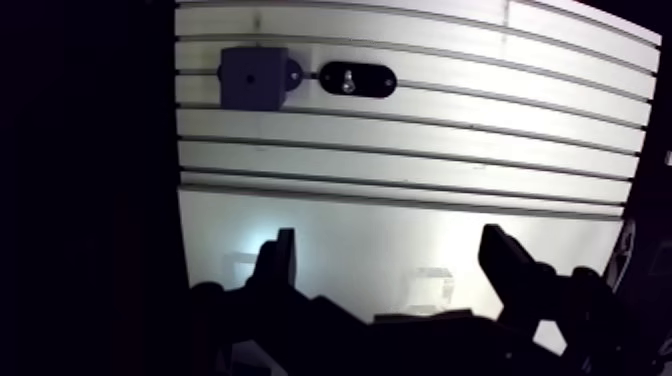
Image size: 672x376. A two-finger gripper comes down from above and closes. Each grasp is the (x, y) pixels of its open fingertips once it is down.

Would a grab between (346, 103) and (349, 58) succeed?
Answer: Yes

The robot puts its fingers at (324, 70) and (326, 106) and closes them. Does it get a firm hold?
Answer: No

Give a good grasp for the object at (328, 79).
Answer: [[352, 99], [353, 62]]

